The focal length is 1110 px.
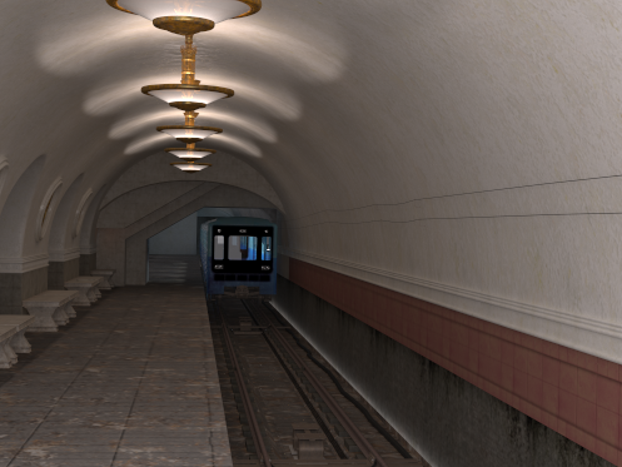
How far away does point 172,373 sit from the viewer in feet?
44.6

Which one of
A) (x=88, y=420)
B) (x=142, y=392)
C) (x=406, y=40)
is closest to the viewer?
(x=406, y=40)

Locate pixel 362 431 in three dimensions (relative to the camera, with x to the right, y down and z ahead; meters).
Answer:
(0.72, 2.77, 15.56)

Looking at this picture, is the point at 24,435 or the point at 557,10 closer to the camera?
the point at 557,10

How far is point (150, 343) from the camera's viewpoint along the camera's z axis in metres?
17.0

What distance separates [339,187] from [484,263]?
846cm

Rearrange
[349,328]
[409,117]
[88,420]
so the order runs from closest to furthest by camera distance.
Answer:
[88,420] < [409,117] < [349,328]

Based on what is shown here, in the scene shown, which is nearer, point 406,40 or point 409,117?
point 406,40

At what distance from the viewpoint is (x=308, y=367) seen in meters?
22.6

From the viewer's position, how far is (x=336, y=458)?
14.3 meters

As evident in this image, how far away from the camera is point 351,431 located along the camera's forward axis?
14.9 m

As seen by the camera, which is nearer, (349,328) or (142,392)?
(142,392)

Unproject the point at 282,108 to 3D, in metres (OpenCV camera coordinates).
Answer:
(-0.45, -1.94, 17.24)

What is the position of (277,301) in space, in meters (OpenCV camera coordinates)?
(-1.15, 2.31, 37.88)

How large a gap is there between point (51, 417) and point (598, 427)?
17.1ft

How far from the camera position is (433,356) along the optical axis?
12.8 m

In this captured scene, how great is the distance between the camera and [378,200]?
15.7 meters

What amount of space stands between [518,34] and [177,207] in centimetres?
2618

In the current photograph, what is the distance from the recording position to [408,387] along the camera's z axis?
14763mm

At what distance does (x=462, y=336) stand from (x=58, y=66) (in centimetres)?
538

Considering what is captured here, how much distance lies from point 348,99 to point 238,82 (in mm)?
3625

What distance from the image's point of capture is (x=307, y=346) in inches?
1048

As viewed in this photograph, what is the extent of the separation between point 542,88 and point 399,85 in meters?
3.41
